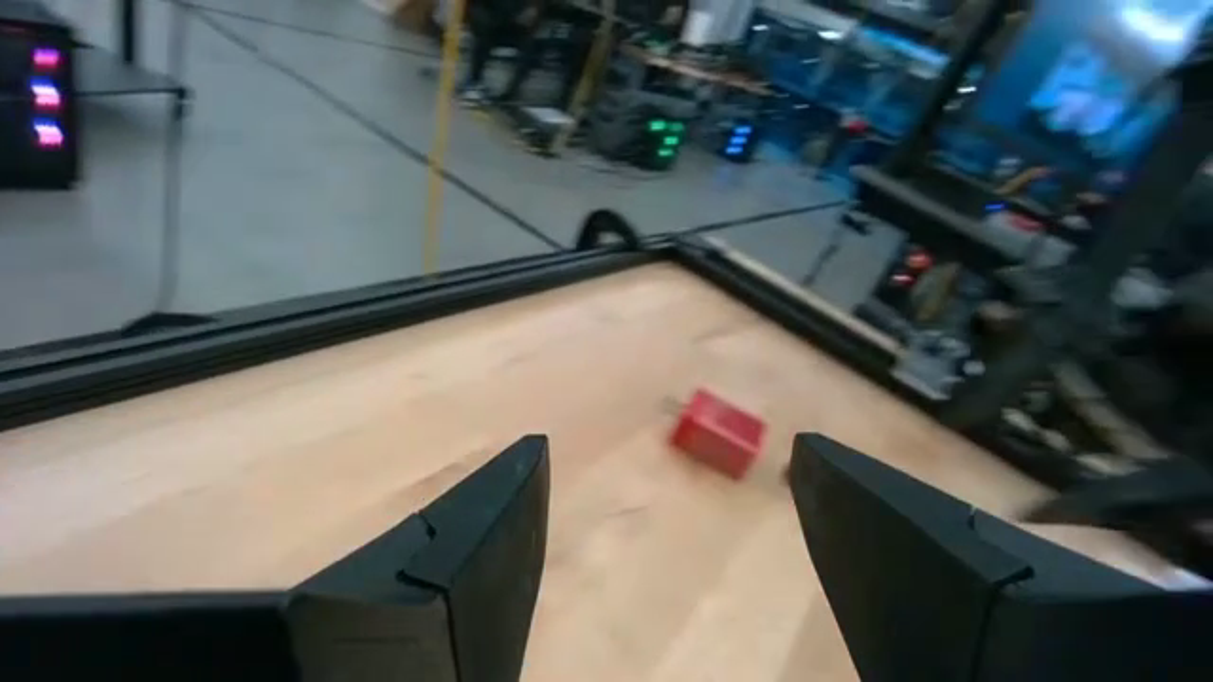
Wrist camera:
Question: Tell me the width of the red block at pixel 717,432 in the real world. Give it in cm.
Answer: Somewhere near 5.4cm.

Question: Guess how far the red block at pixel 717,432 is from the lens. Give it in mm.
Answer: Close to 397mm.

